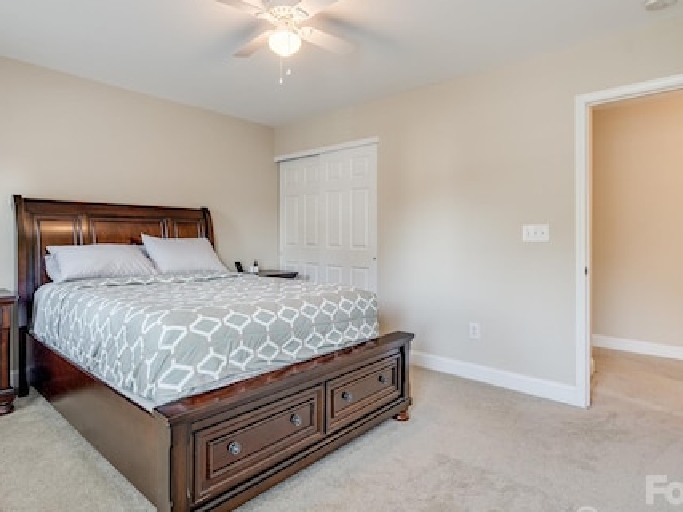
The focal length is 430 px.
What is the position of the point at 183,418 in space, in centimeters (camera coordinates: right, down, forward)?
(-60, 60, 159)

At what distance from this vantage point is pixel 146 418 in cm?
172

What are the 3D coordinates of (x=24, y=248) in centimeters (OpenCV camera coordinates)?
(-236, -5, 296)

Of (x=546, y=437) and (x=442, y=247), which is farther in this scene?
(x=442, y=247)

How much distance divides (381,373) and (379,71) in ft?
7.67

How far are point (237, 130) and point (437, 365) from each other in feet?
10.5

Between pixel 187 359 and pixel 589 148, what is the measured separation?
9.80 ft

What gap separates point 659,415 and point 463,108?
2553mm

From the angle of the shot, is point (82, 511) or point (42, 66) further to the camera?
point (42, 66)

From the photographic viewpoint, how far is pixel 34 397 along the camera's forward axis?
116 inches

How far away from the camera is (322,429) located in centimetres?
226

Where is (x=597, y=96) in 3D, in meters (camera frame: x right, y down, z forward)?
(1.71, -1.09, 3.03)

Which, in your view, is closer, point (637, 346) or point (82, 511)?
point (82, 511)

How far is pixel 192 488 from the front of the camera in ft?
5.47

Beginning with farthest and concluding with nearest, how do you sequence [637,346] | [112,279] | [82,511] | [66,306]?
[637,346]
[112,279]
[66,306]
[82,511]

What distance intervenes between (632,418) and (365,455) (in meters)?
1.84

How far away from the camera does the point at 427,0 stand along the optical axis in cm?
240

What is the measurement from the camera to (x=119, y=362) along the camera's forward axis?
1.93 meters

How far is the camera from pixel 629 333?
190 inches

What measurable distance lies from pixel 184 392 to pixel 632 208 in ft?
15.8

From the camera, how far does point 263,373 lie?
6.77 feet

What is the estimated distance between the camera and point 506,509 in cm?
201

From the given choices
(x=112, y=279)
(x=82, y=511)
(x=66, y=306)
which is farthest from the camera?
(x=112, y=279)
